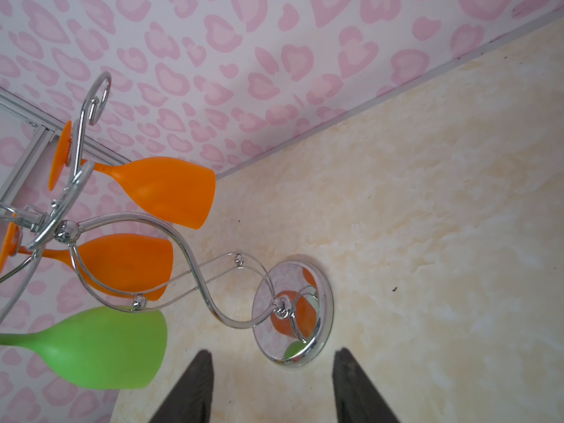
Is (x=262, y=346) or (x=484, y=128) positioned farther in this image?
(x=262, y=346)

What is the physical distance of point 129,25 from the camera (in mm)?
456

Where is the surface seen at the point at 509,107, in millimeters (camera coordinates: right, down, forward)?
(272, -117, 330)

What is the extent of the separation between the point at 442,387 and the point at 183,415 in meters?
0.29

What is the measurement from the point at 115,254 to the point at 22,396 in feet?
1.97

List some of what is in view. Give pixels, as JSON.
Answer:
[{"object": "wine glass rack", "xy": [324, 304]}, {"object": "green wine glass", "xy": [99, 345]}]

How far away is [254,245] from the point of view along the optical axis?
0.54m

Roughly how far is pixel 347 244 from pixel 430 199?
0.12m

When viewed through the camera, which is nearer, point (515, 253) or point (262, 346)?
point (515, 253)

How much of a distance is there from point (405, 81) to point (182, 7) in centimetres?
38.8

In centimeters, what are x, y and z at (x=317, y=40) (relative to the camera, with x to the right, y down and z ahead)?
(5.7, -25.9, 43.2)

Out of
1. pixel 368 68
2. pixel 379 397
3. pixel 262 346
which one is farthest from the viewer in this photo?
pixel 368 68

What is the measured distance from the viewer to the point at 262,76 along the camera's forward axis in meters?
0.50

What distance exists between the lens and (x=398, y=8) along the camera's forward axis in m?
0.38

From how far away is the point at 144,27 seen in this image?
45.4 centimetres

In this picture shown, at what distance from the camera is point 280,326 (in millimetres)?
393

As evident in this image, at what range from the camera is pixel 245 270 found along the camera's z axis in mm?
525

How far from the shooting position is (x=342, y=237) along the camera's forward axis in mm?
407
